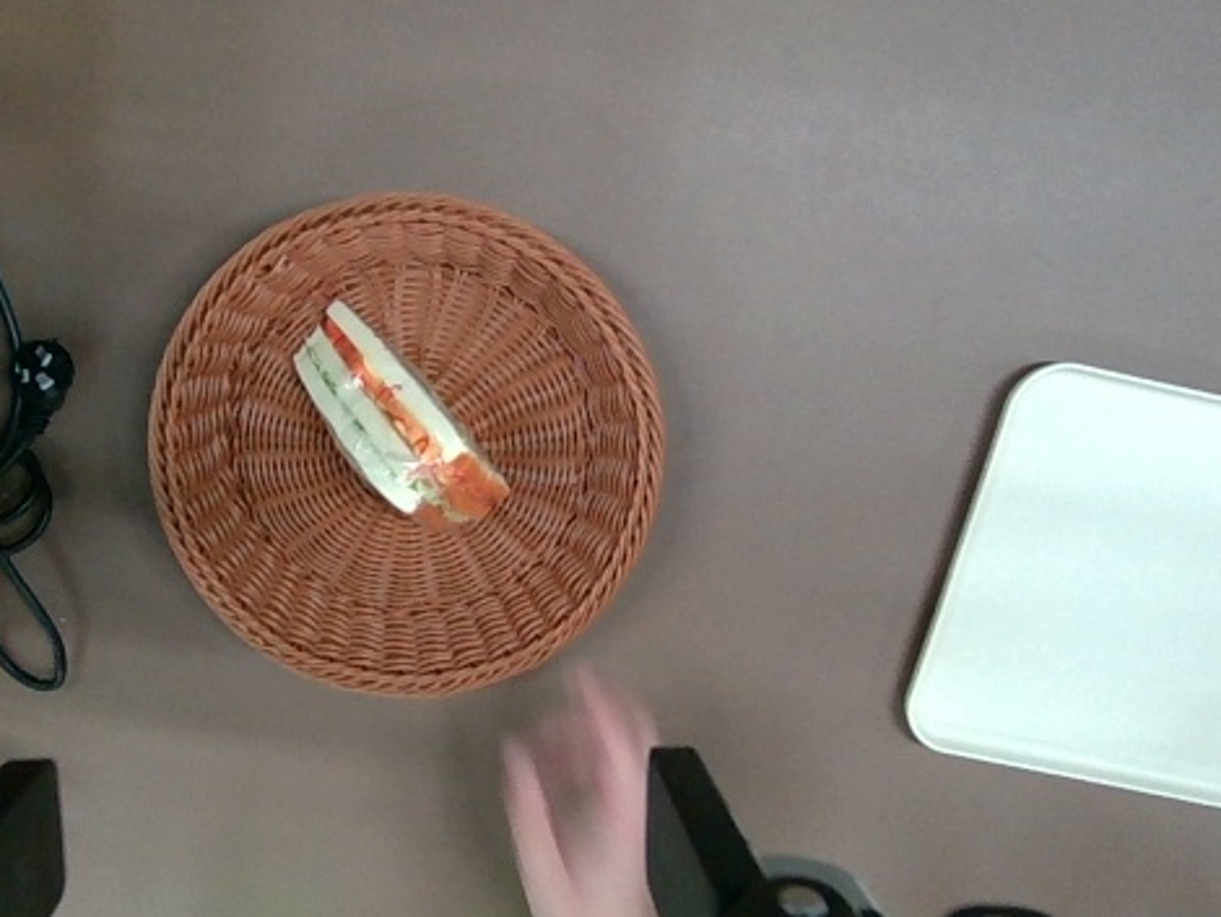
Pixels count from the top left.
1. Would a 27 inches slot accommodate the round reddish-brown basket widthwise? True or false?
true
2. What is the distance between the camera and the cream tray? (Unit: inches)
25.4
